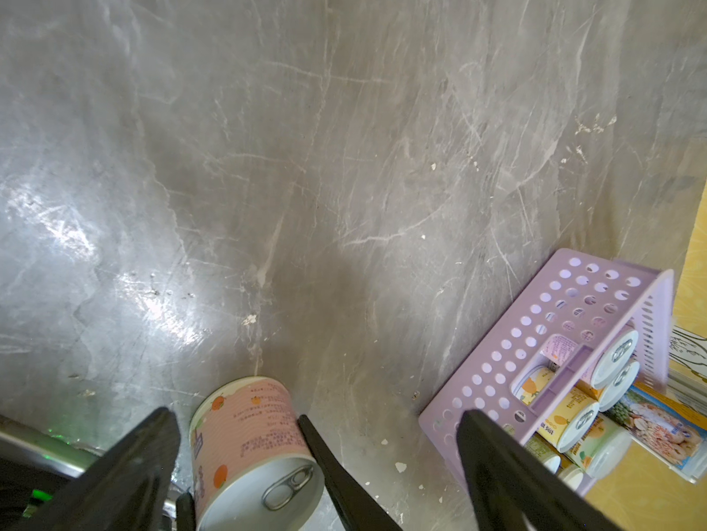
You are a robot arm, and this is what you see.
### Does the pink-labelled can at [256, 469] lie left or right of the jaws? Reply in plain English.
In the photo, the pink-labelled can at [256, 469] is found to the left of the gripper.

### How far must the jaws travel forward to reach the level of the pink-labelled can at [256, 469]? Reply in plain English.
Projected onto the approach axis, the distance from the fingertips to the pink-labelled can at [256, 469] comes to 2.9 cm.

